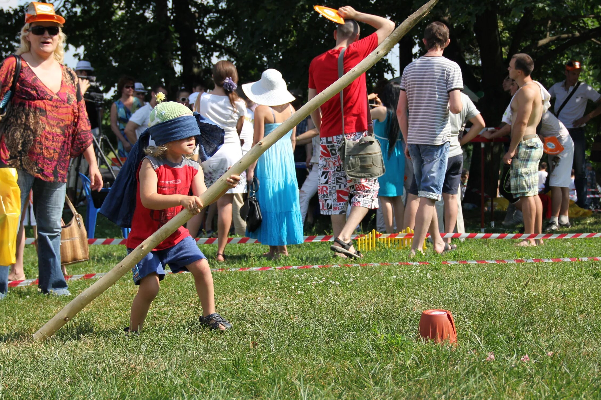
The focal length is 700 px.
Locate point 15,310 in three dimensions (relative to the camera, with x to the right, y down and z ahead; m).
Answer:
(-1.97, 0.76, 4.83)

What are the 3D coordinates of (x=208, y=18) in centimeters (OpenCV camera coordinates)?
(-243, -480, 1851)

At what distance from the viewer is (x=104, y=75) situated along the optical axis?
1595 centimetres

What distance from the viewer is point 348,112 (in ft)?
21.4

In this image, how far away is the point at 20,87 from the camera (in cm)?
513

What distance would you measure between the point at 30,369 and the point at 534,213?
5.67m

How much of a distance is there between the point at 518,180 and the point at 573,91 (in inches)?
156

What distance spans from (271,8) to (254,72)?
5.65 metres

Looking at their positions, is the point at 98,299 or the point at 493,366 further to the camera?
the point at 98,299

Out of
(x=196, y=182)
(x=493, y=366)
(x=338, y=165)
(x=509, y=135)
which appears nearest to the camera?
(x=493, y=366)

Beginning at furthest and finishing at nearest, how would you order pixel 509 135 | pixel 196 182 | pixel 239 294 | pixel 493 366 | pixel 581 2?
pixel 581 2 > pixel 509 135 > pixel 239 294 > pixel 196 182 > pixel 493 366

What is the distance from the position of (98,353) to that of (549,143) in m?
6.99

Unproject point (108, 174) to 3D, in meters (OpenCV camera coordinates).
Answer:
(-2.78, -0.37, 10.11)

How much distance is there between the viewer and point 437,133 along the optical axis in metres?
6.53

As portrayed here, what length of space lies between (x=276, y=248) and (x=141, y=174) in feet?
10.9

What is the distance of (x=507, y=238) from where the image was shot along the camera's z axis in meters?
7.89

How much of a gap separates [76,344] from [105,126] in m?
18.4

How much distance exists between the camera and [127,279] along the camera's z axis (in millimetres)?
5997

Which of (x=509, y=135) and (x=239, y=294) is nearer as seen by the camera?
(x=239, y=294)

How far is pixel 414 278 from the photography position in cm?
508

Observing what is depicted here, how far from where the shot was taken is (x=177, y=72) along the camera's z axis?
1711 centimetres

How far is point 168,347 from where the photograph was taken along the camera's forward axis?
3580 millimetres
